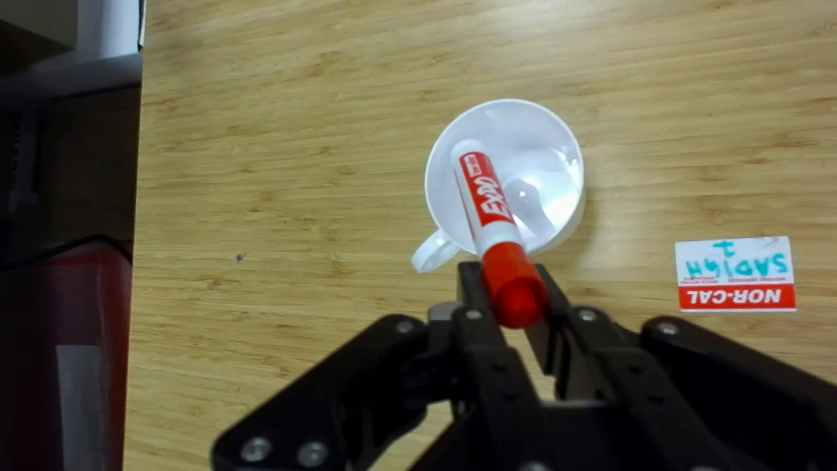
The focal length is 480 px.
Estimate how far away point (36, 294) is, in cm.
74.1
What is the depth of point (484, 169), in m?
0.204
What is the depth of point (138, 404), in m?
0.415
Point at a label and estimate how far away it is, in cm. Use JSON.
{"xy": [735, 275], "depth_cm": 25.6}
